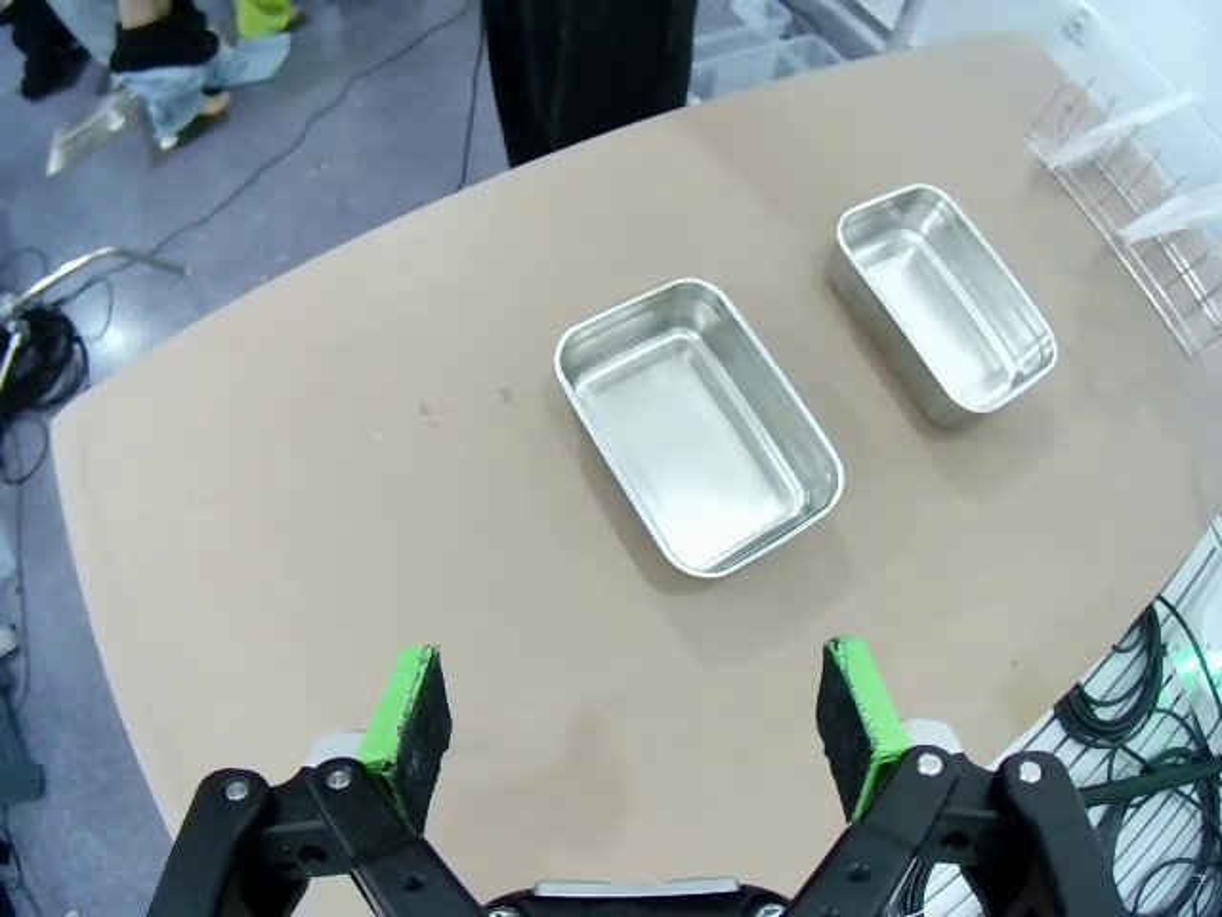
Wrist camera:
How wide should I open the fingers to get around the small rectangular steel tub at <722, 463>? Use m. Leave out the unit.
Answer:
0.128
What does the small rectangular steel tub at <722, 463> measure lengthwise? Use m. Leave out the unit.
Answer:
0.189
What is the depth value of the small rectangular steel tub at <722, 463>? Use m. Leave out the unit.
Answer:
0.470
